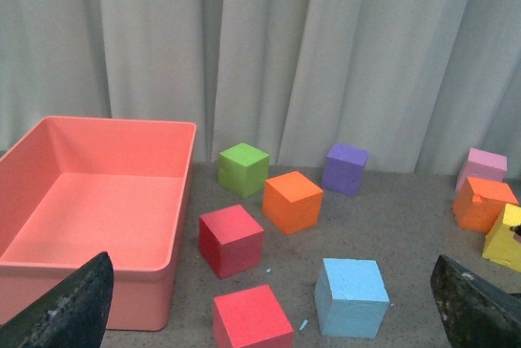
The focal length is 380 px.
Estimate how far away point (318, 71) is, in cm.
62.6
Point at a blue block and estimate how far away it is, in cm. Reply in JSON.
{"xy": [352, 301], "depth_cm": 38.5}
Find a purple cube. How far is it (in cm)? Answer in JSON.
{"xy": [345, 161], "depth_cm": 63.6}
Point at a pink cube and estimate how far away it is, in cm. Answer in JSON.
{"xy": [252, 328], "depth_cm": 35.2}
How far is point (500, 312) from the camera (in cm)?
7.6
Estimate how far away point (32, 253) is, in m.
0.498
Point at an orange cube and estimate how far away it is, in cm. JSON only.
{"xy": [481, 199], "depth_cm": 57.3}
